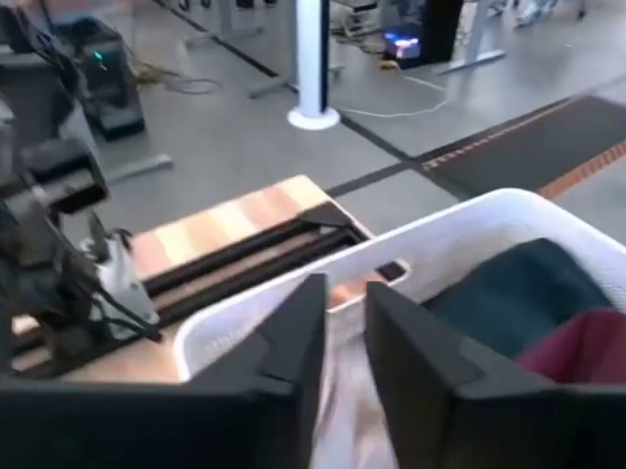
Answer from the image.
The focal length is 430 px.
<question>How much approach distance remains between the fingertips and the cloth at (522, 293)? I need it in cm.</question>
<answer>approximately 16.1 cm</answer>
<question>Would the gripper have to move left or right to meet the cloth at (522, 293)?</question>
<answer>right</answer>
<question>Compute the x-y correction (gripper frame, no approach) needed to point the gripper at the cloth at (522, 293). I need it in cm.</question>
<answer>right 13.9 cm; down 8.4 cm</answer>
